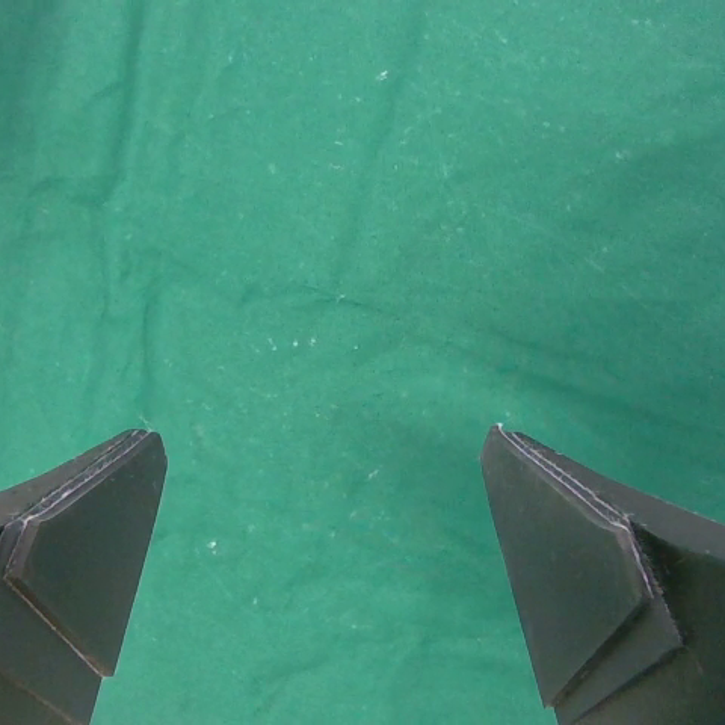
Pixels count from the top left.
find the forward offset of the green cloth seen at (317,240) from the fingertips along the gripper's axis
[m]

about 0.140 metres

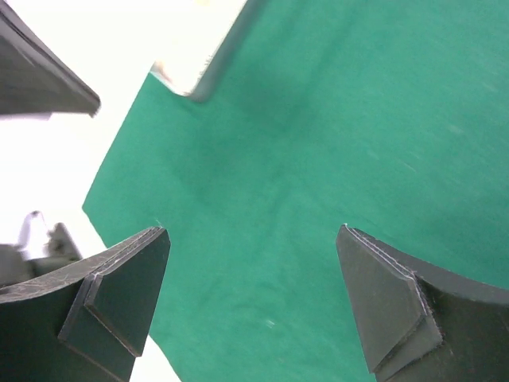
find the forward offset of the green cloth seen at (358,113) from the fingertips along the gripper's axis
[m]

about 0.159 metres

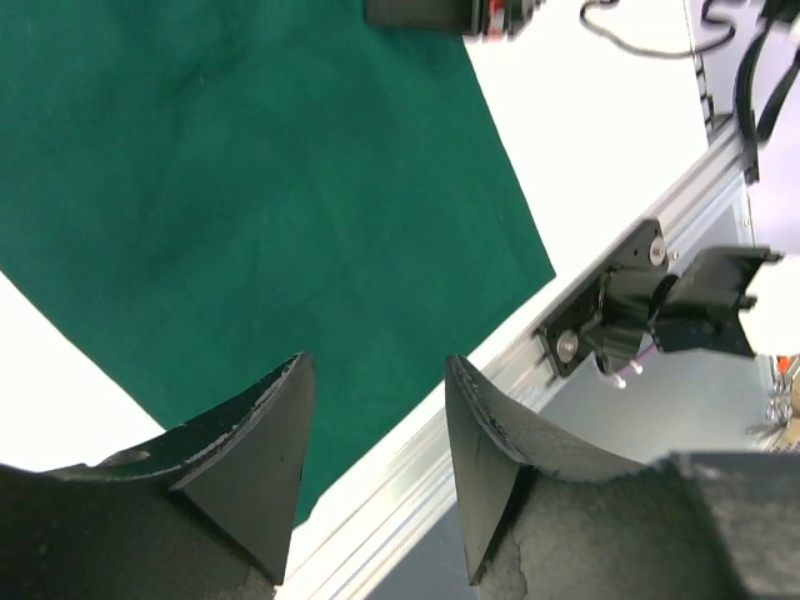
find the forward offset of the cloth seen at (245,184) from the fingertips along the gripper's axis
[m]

about 0.161 metres

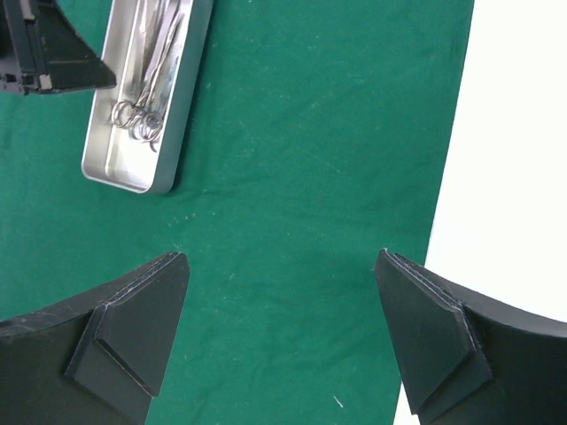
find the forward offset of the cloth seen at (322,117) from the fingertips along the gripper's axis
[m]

about 0.168 metres

